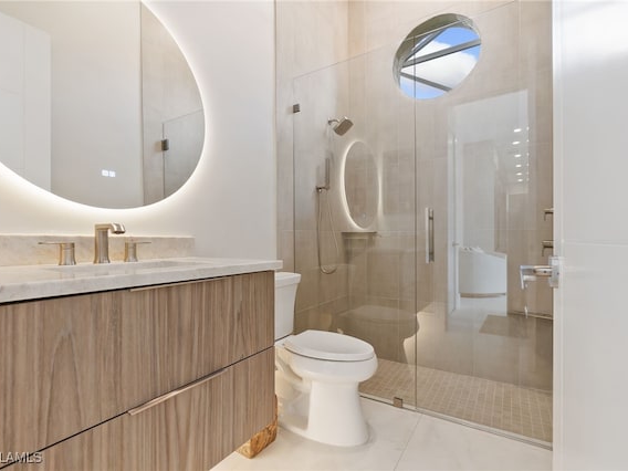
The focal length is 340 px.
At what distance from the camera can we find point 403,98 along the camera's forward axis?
7.31 feet

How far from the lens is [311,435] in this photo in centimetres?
161

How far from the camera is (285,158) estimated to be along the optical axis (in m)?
2.30

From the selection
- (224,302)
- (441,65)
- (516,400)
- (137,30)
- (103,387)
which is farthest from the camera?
(441,65)

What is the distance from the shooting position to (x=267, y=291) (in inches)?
48.8

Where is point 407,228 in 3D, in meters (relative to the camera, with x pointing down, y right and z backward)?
(-0.05, 0.61, -2.20)

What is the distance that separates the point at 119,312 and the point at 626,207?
0.90m

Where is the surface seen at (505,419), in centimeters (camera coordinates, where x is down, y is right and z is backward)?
(95, 100, -176)

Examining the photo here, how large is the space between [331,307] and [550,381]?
1355mm

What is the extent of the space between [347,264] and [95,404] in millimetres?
1808

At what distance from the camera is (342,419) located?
1.57 meters

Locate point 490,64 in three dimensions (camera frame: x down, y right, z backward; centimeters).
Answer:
(-107, 111, -213)

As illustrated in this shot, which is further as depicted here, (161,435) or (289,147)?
(289,147)

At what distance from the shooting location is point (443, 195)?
2.15 meters

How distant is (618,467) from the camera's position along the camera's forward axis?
0.30 m

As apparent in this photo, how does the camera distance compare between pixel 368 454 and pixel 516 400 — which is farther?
pixel 516 400

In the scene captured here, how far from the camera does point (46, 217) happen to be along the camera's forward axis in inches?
47.8

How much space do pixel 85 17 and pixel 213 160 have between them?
736 millimetres

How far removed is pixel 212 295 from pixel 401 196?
1.54 meters

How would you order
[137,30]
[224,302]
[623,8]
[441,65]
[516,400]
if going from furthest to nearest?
[441,65] > [516,400] > [137,30] > [224,302] > [623,8]

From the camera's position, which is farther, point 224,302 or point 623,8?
point 224,302

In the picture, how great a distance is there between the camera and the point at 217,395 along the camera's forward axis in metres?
1.03

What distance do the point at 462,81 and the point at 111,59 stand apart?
6.41 feet
